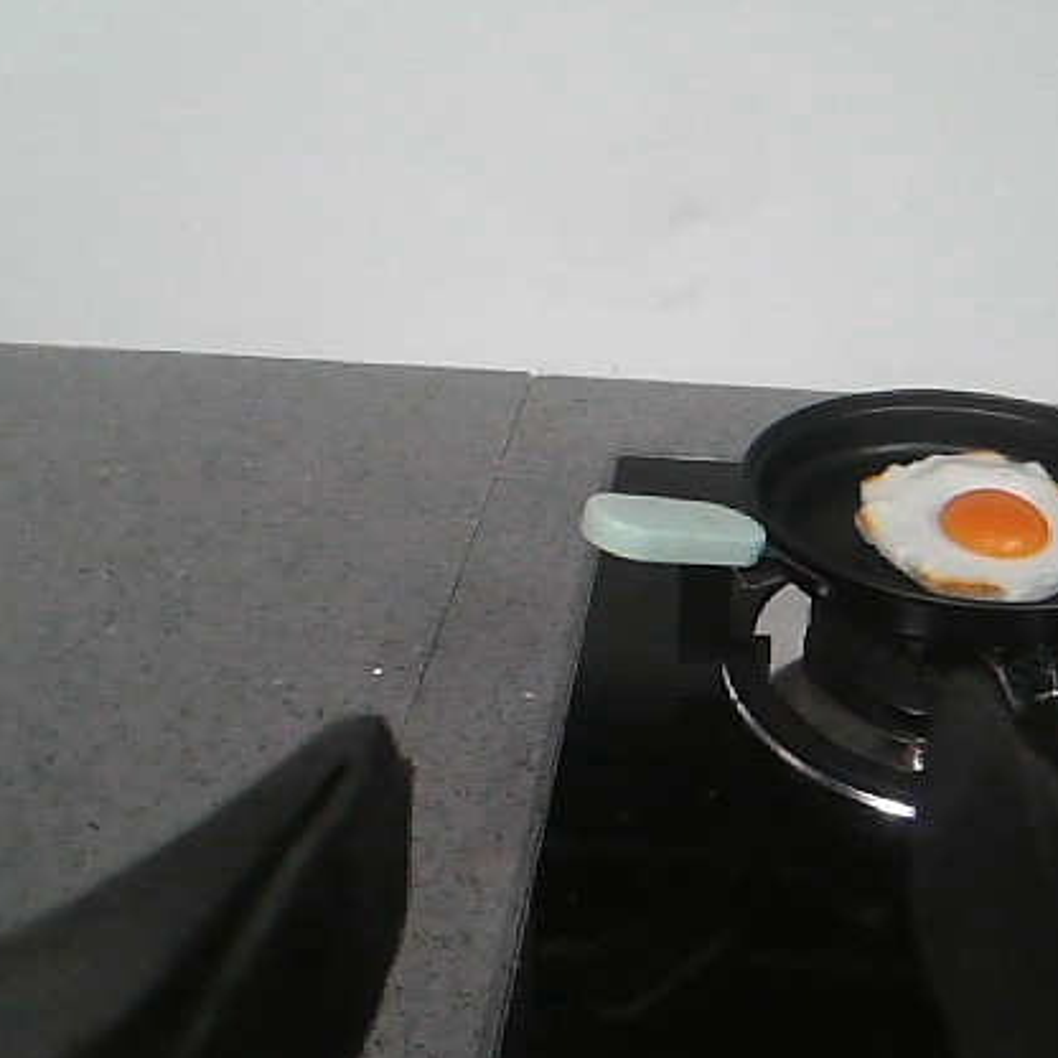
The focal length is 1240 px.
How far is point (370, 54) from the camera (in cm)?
64.5
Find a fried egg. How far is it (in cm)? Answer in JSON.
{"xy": [980, 525], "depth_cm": 46.1}
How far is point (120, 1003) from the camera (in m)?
0.070
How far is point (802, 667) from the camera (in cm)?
48.7
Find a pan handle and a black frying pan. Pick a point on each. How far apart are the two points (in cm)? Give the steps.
Pan handle: pixel (629, 525), depth ≈ 37.8 cm
Black frying pan: pixel (810, 461), depth ≈ 50.4 cm
Gap in the image plane ≈ 7.2 cm
Depth gap = 50.4 - 37.8 = 12.6 cm
Straight-line distance = √(gap in the image plane² + depth gap²) = √(7.2² + 12.6²) = 14.5 cm
